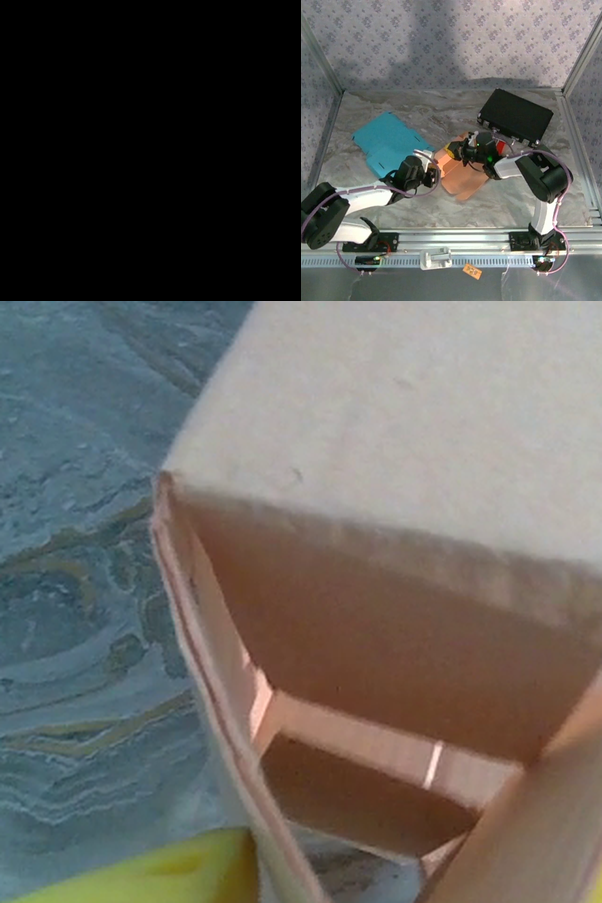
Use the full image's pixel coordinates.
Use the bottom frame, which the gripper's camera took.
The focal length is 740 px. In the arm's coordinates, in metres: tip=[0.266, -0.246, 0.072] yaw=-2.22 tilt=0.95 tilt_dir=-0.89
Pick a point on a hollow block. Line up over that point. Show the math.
Hollow block: pixel (450, 420)
Spot straight below the gripper: (284, 900)
Offset right in the picture ≈ -0.011 m, after correcting for the viewing angle (in raw pixels, the point is right of the landing spot)
Offset up in the picture ≈ 0.027 m
Picture right, in the arm's axes = (cos(yaw), sin(yaw)) = (cos(-2.22), sin(-2.22)) = (-0.605, -0.797)
Picture up, in the arm's axes = (-sin(yaw), cos(yaw)) = (0.797, -0.605)
Move = offset right · picture right + offset up · picture up = -0.011 · (-0.605, -0.797) + 0.027 · (0.797, -0.605) = (0.028, -0.008) m
Target = tip + move = (0.266, -0.246) + (0.028, -0.008) = (0.294, -0.254) m
Length of the move = √(0.028² + (-0.008)²) = 0.029 m
Lined up before moving (within 0.02 m)? 0.029 ≥ 0.02, so no
